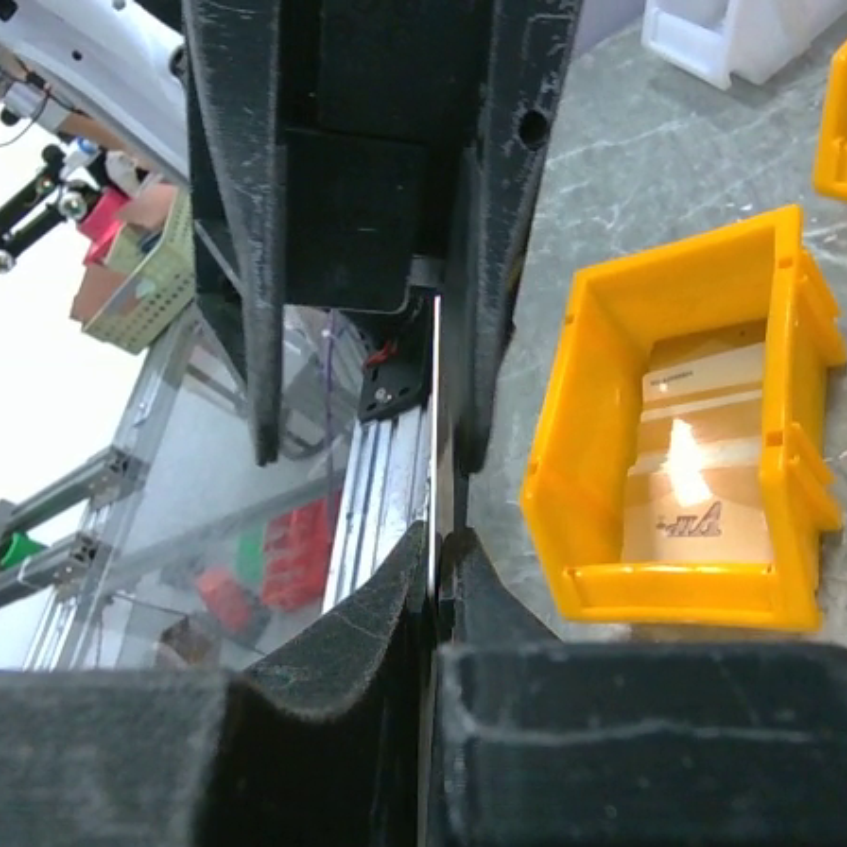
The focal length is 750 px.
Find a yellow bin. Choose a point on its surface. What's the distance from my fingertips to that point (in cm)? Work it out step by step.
Where the fingertips would meet: pixel (458, 532), depth ≈ 14.9 cm
Yellow bin: pixel (743, 278), depth ≈ 36.4 cm
Forward = object depth - fingertip depth = 36.4 - 14.9 = 21.5 cm
Right of the fingertips ≈ 13.6 cm
Down from the fingertips ≈ -10.0 cm
Total distance = sqrt(forward^2 + right^2 + down^2) = sqrt(21.5^2 + 13.6^2 + (-10.0)^2) = 27.3 cm
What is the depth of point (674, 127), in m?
0.547
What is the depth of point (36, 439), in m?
1.282
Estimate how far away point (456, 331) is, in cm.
18.1
